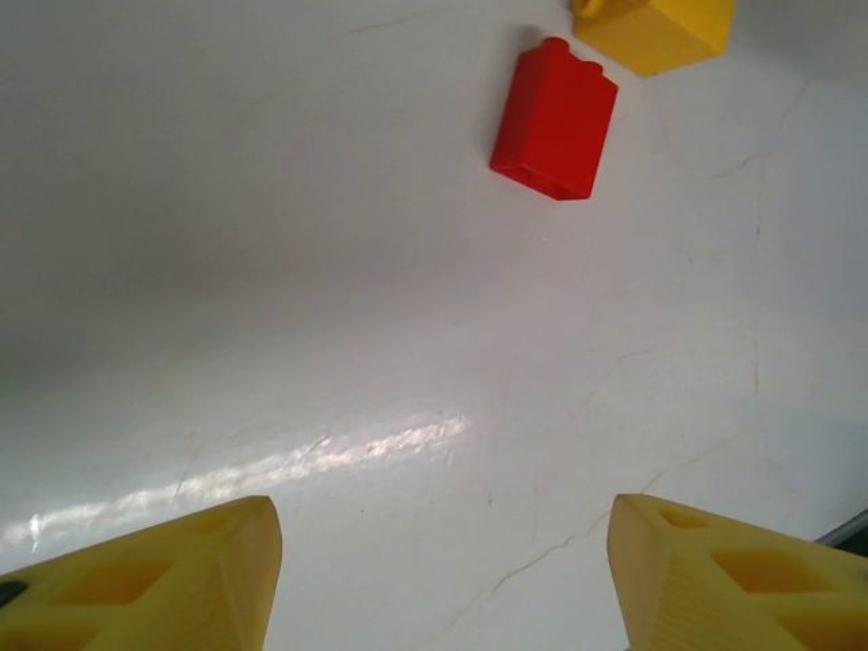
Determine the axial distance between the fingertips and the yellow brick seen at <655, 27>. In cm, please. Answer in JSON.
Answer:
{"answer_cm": 11.8}
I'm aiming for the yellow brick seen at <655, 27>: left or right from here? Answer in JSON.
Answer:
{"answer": "right"}
